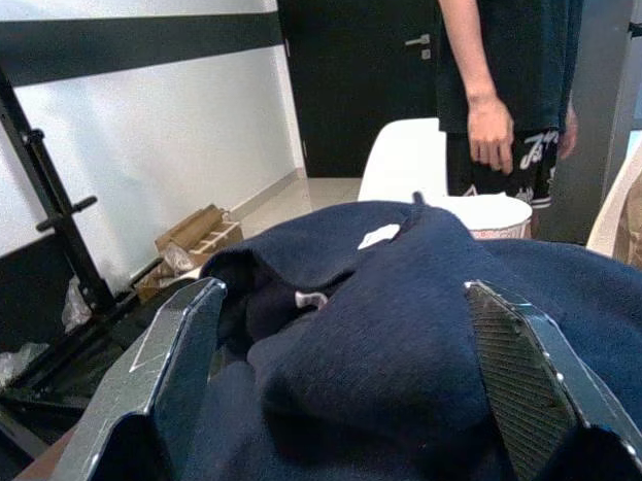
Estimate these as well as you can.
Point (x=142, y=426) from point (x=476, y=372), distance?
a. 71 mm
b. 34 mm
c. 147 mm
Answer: a
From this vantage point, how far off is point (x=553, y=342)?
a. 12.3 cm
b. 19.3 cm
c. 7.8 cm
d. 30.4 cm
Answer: c
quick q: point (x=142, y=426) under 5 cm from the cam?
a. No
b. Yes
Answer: a
